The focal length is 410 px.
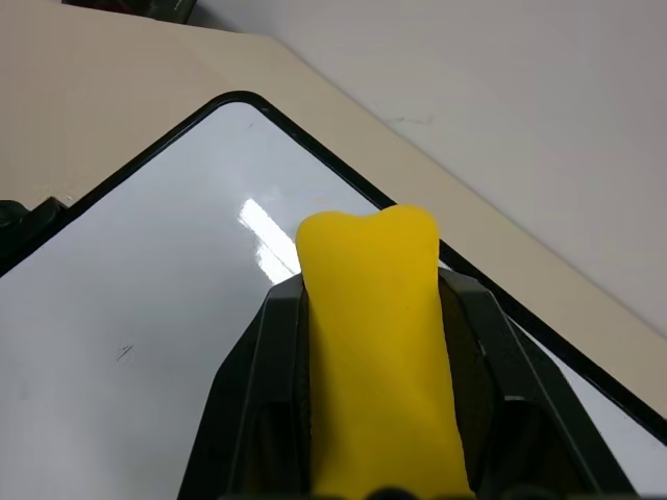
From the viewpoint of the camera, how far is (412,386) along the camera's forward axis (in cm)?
8.3

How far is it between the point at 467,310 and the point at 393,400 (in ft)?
0.075

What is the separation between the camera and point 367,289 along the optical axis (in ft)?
0.296

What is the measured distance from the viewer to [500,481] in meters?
0.067

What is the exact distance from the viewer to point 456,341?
0.082 metres

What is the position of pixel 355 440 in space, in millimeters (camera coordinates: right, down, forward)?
(5, 37, 79)

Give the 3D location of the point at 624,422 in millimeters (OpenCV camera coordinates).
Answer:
(74, 43, 102)

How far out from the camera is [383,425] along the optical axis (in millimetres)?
80

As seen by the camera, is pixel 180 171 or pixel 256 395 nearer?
pixel 256 395

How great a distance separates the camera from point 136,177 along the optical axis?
12.5 cm

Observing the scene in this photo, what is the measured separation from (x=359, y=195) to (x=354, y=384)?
0.062 m

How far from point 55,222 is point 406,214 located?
0.101 m

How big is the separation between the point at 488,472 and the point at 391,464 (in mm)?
18

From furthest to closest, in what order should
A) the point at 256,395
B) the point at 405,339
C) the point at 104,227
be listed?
the point at 104,227, the point at 405,339, the point at 256,395

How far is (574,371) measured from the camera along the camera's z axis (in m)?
0.108

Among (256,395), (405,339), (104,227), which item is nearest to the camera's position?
(256,395)

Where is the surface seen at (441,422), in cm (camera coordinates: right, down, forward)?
(2.2, 3.4, 8.0)

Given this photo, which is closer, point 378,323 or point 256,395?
point 256,395

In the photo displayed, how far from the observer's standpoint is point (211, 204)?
122 mm

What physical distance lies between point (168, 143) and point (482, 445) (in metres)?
0.117

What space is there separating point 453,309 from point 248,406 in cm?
4.6

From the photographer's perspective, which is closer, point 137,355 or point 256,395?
point 256,395

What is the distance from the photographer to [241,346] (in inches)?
2.87
